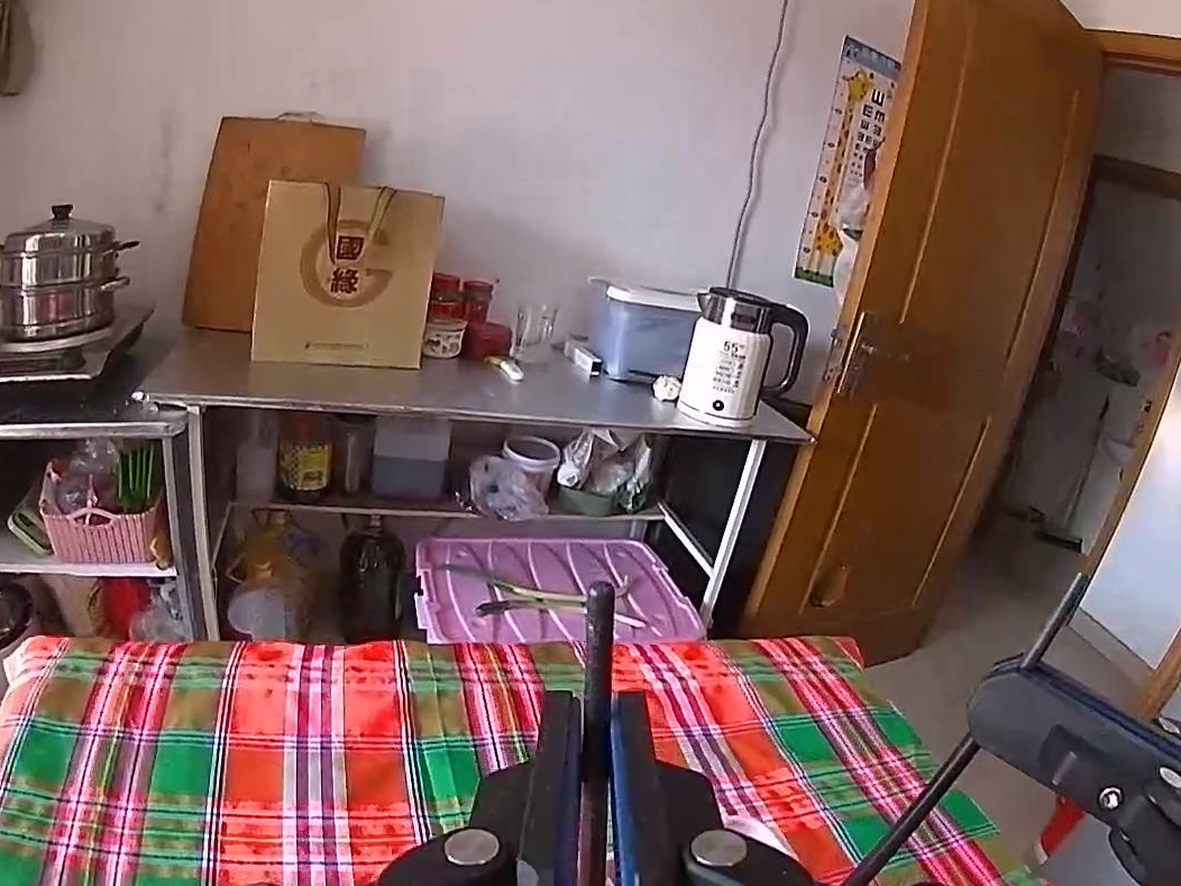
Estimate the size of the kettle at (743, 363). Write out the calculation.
True span ≈ 23.8 cm
Edges: (731, 423), (757, 295)
Span in the image = √((757 − 731)² + (423 − 295)²) = 131 px
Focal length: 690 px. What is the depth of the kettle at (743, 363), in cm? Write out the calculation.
Distance = focal length × true span ÷ span in the image = 690 × 23.8 ÷ 131 = 125.4 cm
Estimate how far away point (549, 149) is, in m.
1.313
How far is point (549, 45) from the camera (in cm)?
119.5
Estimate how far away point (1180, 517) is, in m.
1.988
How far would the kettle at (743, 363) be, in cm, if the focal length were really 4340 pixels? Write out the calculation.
Distance = focal length × true span ÷ span in the image = 4340 × 23.8 ÷ 131 = 788.5 cm
